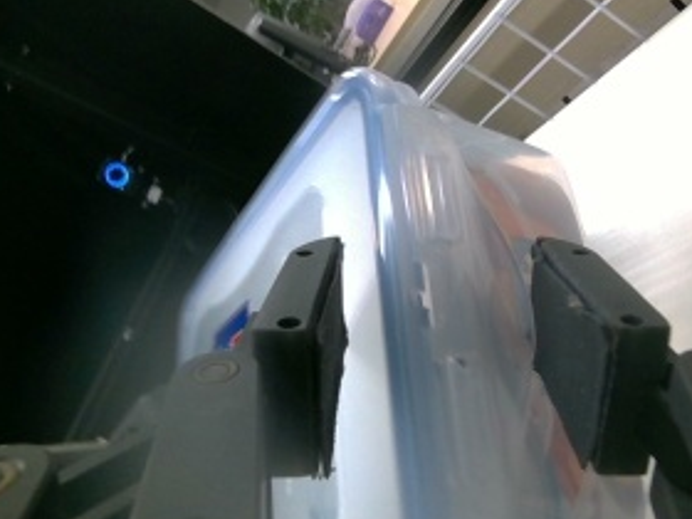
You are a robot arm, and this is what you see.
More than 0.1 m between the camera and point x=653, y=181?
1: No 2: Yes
2: Yes
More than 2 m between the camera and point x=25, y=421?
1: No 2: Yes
1: No
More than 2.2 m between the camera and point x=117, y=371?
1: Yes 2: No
2: No
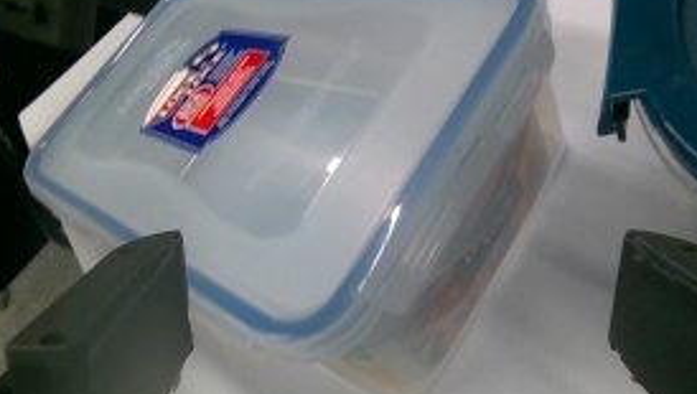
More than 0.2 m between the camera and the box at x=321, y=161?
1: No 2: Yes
1: No
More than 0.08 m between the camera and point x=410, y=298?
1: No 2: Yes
2: Yes
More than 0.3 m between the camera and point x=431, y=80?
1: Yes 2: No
2: No
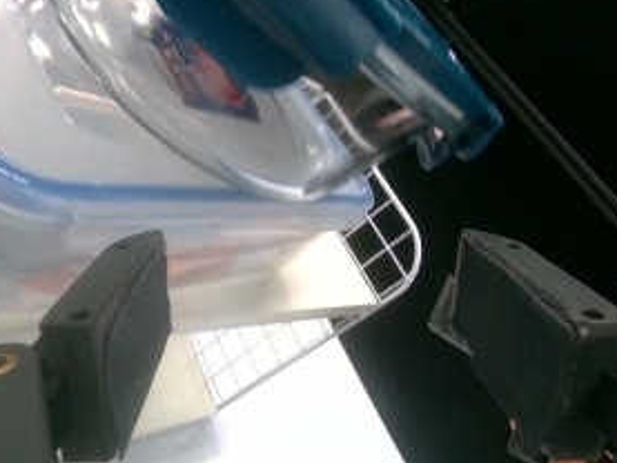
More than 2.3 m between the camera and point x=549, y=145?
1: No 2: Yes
1: No
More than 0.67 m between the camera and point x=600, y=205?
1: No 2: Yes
2: Yes
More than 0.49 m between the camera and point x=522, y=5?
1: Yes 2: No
1: Yes
